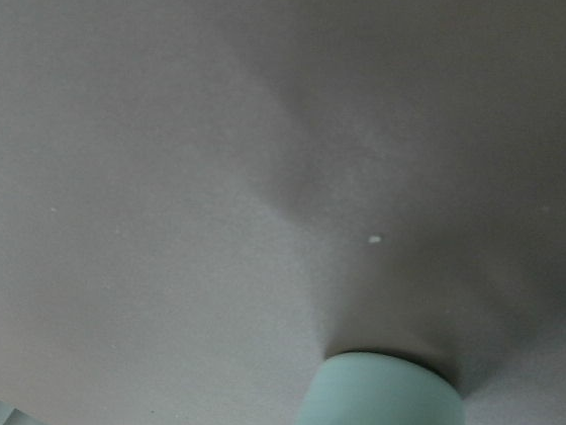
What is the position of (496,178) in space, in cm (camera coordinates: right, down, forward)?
(4.3, -0.7, 9.5)

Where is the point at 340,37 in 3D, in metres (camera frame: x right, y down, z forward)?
(0.010, -0.031, 0.084)

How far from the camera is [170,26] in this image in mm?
94

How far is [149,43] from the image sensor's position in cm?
9.9

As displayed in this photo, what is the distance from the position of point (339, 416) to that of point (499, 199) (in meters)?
0.086

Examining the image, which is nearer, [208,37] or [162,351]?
[208,37]

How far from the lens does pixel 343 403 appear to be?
0.489 ft

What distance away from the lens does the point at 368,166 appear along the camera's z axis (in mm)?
104

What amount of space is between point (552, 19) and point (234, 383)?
22.3 centimetres

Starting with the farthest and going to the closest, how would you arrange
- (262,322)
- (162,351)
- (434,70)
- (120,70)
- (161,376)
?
(161,376), (162,351), (262,322), (120,70), (434,70)

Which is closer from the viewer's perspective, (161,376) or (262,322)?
(262,322)

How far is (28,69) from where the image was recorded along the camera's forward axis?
117 mm

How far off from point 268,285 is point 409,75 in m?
0.093

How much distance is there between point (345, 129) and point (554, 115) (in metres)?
0.038

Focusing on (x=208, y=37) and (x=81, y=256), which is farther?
(x=81, y=256)

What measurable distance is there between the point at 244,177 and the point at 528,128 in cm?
6.5

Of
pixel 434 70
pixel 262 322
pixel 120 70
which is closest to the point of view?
pixel 434 70

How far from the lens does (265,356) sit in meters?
0.207

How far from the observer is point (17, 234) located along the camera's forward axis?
194 millimetres

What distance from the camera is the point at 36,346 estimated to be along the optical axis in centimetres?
32.8

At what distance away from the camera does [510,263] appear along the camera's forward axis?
4.40 inches

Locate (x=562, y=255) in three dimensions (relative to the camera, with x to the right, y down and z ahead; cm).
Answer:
(6.3, 1.0, 10.4)

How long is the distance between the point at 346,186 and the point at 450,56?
4.0cm
